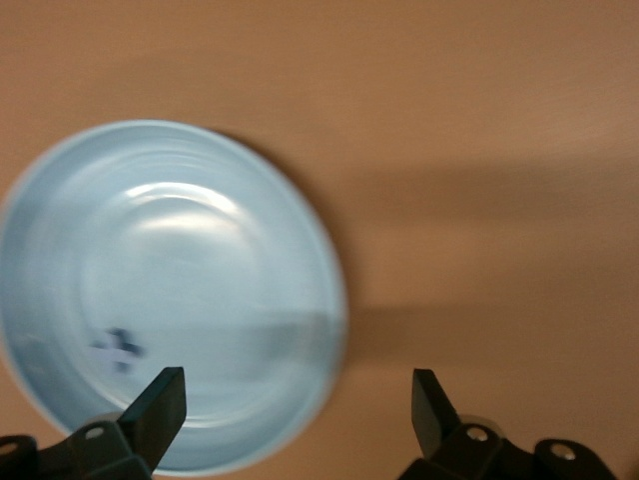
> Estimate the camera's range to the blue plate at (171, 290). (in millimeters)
228 millimeters.
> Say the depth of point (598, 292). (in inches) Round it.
8 inches.
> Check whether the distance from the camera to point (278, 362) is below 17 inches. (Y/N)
Y.
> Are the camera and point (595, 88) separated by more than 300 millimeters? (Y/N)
N.
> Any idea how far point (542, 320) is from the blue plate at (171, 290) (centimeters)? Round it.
21 centimeters.
